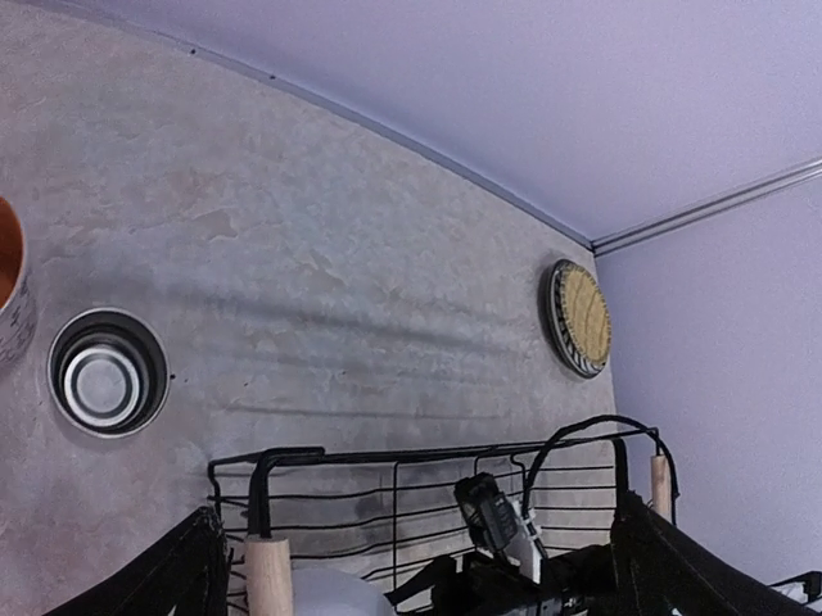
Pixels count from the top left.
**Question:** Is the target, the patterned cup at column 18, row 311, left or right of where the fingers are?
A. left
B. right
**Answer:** A. left

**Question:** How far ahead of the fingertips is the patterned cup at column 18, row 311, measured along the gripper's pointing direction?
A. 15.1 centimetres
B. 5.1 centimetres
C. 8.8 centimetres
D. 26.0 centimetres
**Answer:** A. 15.1 centimetres

